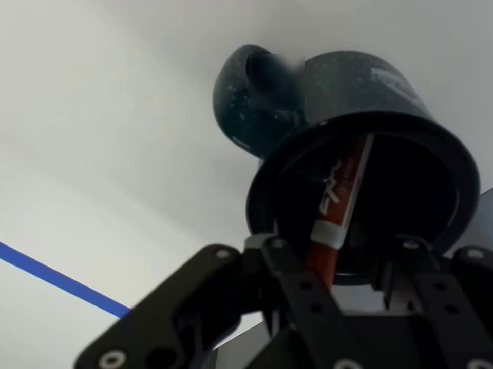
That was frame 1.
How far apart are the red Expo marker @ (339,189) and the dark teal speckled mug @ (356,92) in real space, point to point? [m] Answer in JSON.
{"result_m": 0.054}

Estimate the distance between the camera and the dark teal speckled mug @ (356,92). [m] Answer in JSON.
{"result_m": 0.165}

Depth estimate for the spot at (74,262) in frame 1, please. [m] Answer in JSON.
{"result_m": 0.360}

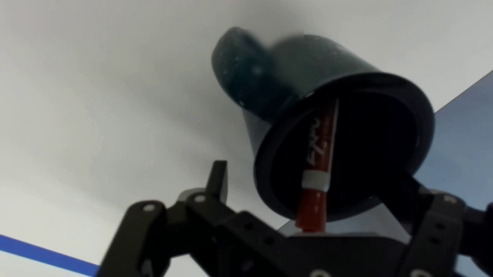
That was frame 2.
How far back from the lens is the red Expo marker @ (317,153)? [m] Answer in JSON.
{"result_m": 0.180}

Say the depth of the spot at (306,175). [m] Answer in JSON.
{"result_m": 0.179}

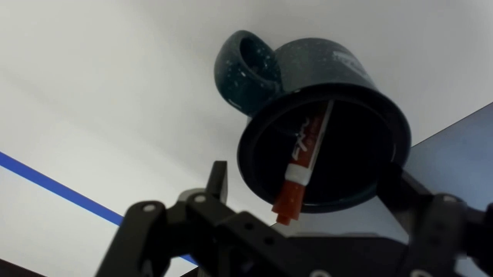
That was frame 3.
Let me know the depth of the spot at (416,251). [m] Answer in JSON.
{"result_m": 0.079}

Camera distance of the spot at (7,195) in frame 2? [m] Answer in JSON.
{"result_m": 0.249}

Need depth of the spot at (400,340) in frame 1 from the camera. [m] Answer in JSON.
{"result_m": 0.087}

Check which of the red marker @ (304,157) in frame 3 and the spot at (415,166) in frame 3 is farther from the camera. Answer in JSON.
{"result": "spot at (415,166) in frame 3"}

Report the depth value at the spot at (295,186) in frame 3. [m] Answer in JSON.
{"result_m": 0.193}

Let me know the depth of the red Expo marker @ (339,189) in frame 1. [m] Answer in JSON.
{"result_m": 0.197}

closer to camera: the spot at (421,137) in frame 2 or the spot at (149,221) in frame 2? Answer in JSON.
{"result": "spot at (149,221) in frame 2"}

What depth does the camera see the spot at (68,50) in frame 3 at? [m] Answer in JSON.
{"result_m": 0.238}

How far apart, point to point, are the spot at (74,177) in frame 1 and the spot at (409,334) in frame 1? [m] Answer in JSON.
{"result_m": 0.271}

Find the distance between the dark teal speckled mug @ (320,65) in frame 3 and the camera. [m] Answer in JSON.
{"result_m": 0.174}

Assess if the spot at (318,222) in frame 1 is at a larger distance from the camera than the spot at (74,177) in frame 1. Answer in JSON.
{"result": false}

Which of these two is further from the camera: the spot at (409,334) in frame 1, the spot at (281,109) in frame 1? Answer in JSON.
{"result": "spot at (281,109) in frame 1"}

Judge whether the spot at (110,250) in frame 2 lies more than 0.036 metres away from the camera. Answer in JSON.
{"result": true}

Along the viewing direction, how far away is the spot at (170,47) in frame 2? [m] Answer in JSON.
{"result_m": 0.199}

